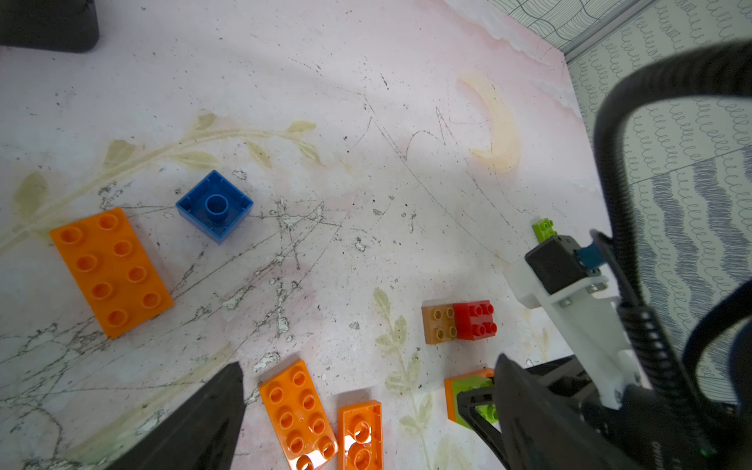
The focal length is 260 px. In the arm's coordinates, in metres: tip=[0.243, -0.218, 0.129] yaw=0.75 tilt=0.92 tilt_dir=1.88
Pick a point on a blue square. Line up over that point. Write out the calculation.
Blue square: at (215, 206)
Going straight down, the gripper lands at: (293, 353)
Offset right in the image ≈ -0.063 m
Offset up in the image ≈ 0.088 m
Image right, in the arm's axes = (cos(yaw), sin(yaw)) = (cos(0.75), sin(0.75)) = (0.732, 0.682)
Image up, in the arm's axes = (-sin(yaw), cos(yaw)) = (-0.682, 0.732)
Move = offset right · image right + offset up · image up = -0.063 · (0.732, 0.682) + 0.088 · (-0.682, 0.732) = (-0.106, 0.021) m
New position = tip + move = (0.243, -0.218) + (-0.106, 0.021) = (0.137, -0.197) m
Distance to move = √((-0.106)² + 0.021²) = 0.108 m
Lined up before moving (within 0.02 m)? 0.108 ≥ 0.02, so no
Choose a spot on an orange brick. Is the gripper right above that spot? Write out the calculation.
Orange brick: at (103, 253)
Going straight down, the gripper lands at: (293, 353)
Offset right in the image ≈ -0.112 m
Offset up in the image ≈ 0.054 m
Image right, in the arm's axes = (cos(yaw), sin(yaw)) = (cos(0.75), sin(0.75)) = (0.732, 0.682)
Image up, in the arm's axes = (-sin(yaw), cos(yaw)) = (-0.682, 0.732)
Move = offset right · image right + offset up · image up = -0.112 · (0.732, 0.682) + 0.054 · (-0.682, 0.732) = (-0.119, -0.037) m
New position = tip + move = (0.243, -0.218) + (-0.119, -0.037) = (0.124, -0.255) m
Distance to move = √((-0.119)² + (-0.037)²) = 0.125 m
Lined up (within 0.02 m)? 0.125 ≥ 0.02, so no
